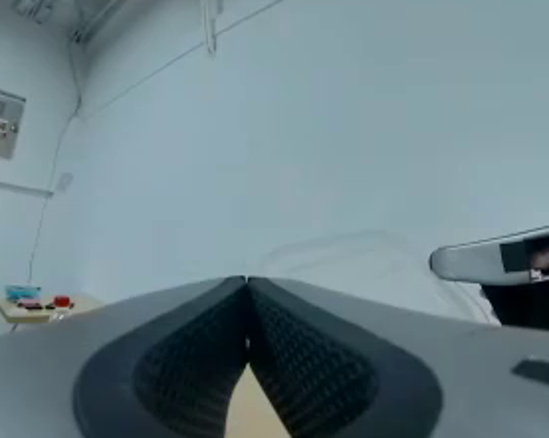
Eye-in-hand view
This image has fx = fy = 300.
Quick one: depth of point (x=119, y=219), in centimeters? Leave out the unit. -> 167
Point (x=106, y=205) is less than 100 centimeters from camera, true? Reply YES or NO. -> NO.
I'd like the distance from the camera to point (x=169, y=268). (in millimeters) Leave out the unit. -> 1396
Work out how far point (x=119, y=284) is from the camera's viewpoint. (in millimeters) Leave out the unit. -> 1622
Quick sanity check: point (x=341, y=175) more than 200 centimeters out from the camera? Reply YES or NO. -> NO.
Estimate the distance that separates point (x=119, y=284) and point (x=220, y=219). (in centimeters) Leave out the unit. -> 85
